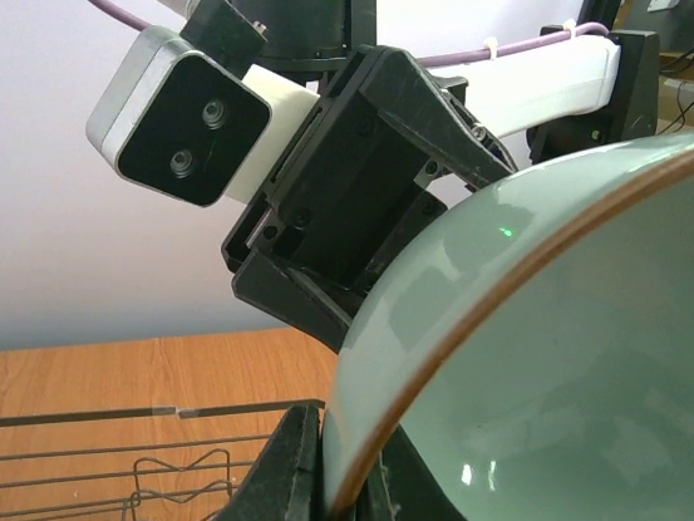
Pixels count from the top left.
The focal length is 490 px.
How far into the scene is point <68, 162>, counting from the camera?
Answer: About 620 millimetres
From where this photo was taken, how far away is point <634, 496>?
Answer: About 144 millimetres
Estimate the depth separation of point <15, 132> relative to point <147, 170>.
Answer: About 442 millimetres
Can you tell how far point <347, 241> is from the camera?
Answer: About 191 millimetres
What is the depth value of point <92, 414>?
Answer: About 562 millimetres
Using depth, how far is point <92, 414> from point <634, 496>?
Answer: About 578 millimetres
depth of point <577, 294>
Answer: About 122 millimetres
